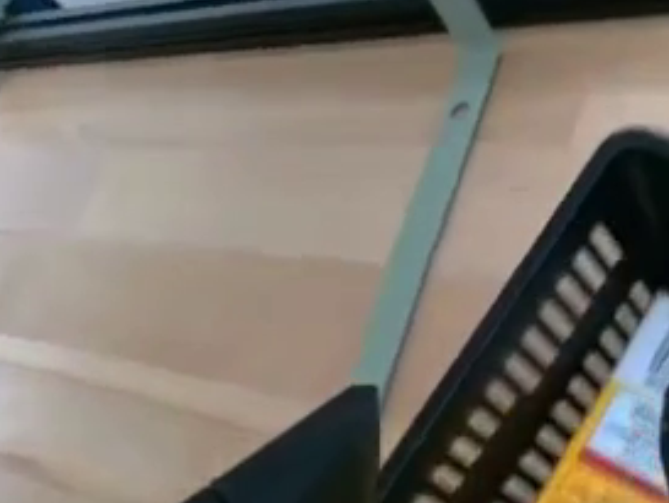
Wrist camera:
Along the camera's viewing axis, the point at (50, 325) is 33.7 cm out.
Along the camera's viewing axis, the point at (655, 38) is 24.8 cm out.
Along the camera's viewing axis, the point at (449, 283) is 24.1 cm out.
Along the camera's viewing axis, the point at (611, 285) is 17.3 cm out.
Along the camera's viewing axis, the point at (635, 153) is 16.3 cm out.
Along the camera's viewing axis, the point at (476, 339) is 16.1 cm out.
